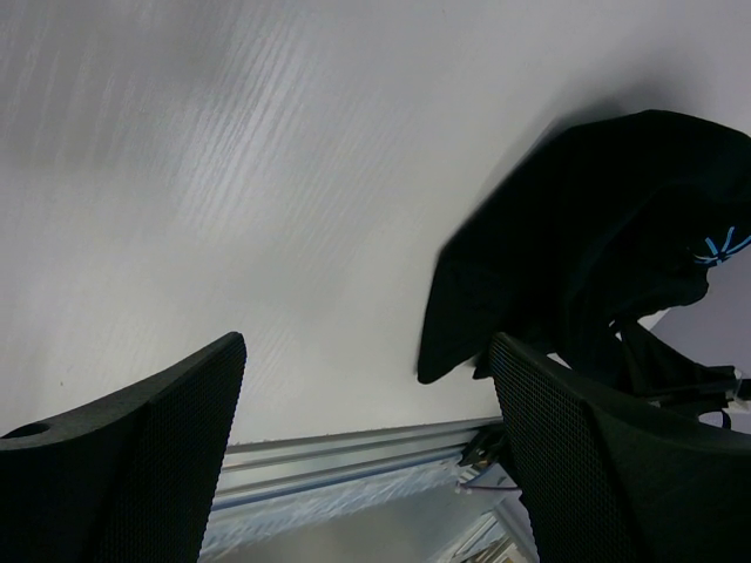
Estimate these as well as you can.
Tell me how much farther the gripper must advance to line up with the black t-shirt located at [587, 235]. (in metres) 0.102
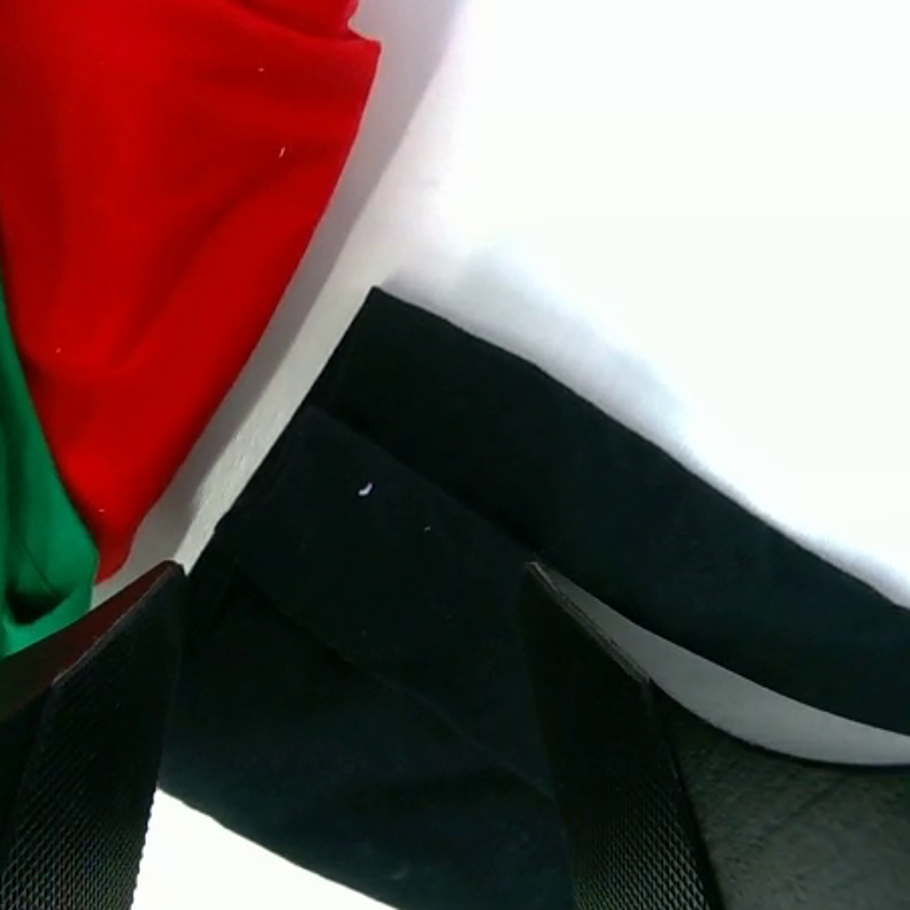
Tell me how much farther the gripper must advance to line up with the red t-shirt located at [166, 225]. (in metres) 0.056
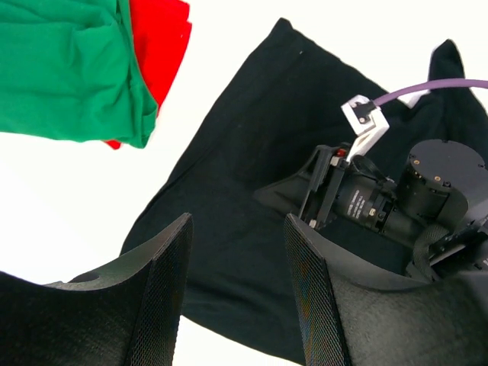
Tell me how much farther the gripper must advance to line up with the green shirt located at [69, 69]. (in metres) 0.246
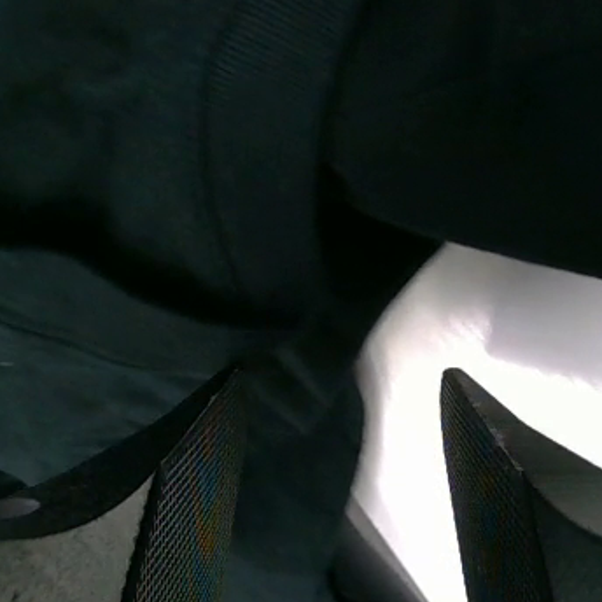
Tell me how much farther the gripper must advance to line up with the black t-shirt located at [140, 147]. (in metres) 0.013
